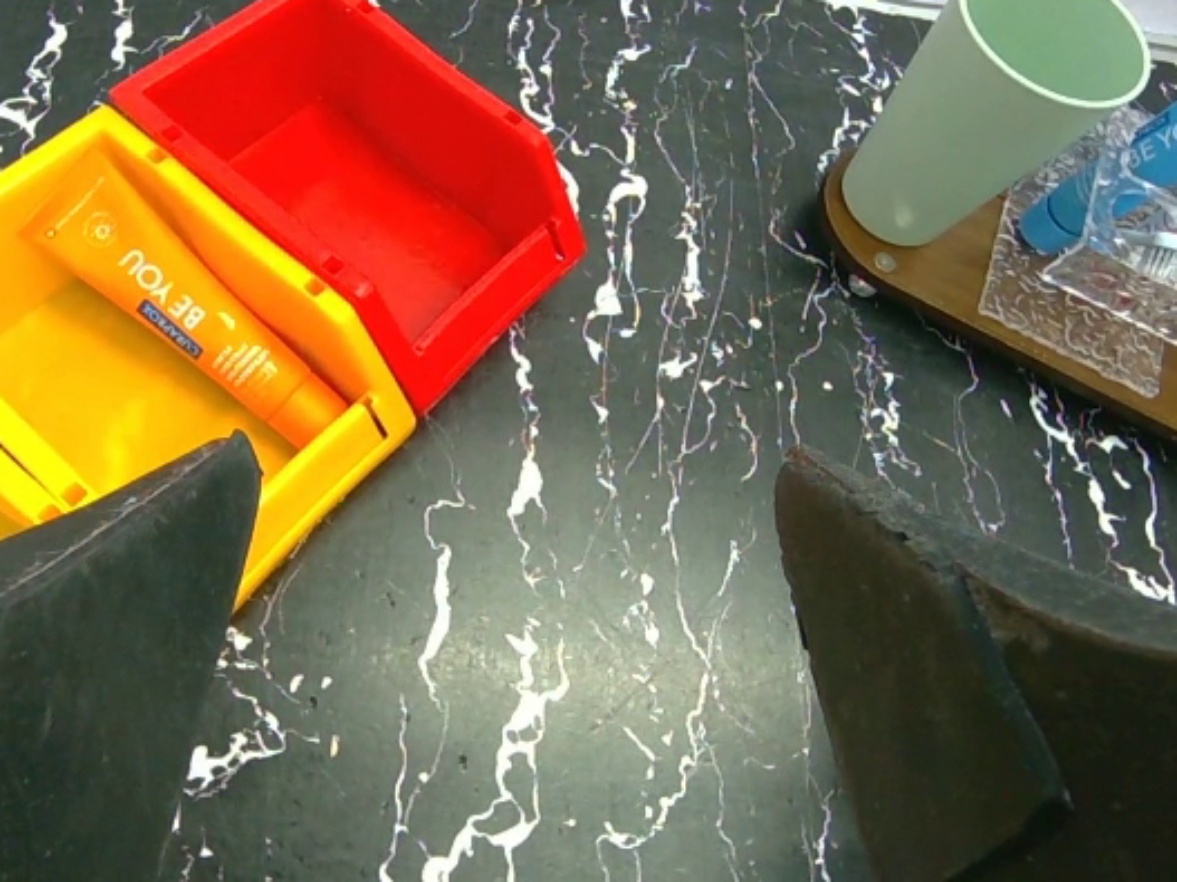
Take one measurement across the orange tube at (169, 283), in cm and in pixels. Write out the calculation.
Physical size ≈ 14.6 cm
Opposite edges: (55, 189), (335, 419)
Apparent size = √((335 − 55)² + (419 − 189)²) = 362 px
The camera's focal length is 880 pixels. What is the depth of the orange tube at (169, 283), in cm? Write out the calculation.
Distance from the camera = focal length × physical size ÷ apparent size = 880 × 14.6 ÷ 362 = 35.5 cm
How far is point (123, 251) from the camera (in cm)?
35.6
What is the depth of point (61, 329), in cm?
39.0
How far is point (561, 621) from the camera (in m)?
0.376
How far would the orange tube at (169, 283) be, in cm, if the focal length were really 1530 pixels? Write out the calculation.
Distance from the camera = focal length × physical size ÷ apparent size = 1530 × 14.6 ÷ 362 = 61.7 cm
